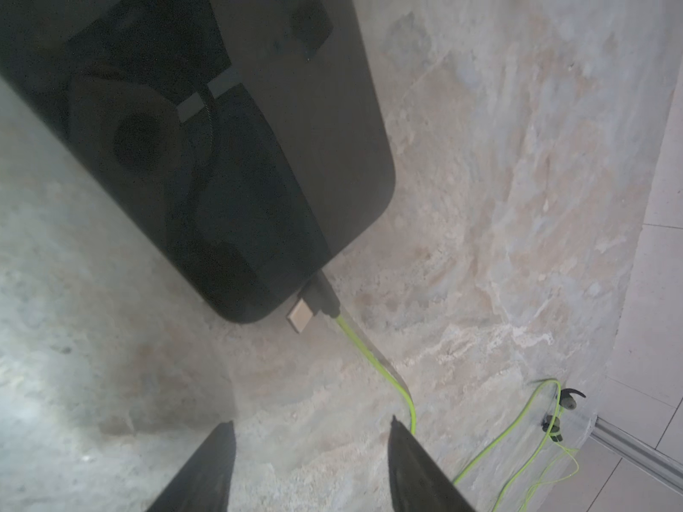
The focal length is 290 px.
- less depth (pixel (x=517, y=114) vs pixel (x=151, y=405)): pixel (x=151, y=405)
- pixel (x=497, y=473) distance to camera: 0.288 metres
- pixel (x=173, y=122) vs pixel (x=585, y=333) farther: pixel (x=585, y=333)
- Distance (pixel (x=622, y=57), pixel (x=151, y=405)): 0.266 metres
- pixel (x=622, y=57) camera depth: 0.175 metres
- distance between pixel (x=173, y=122) and pixel (x=497, y=473): 0.373 metres
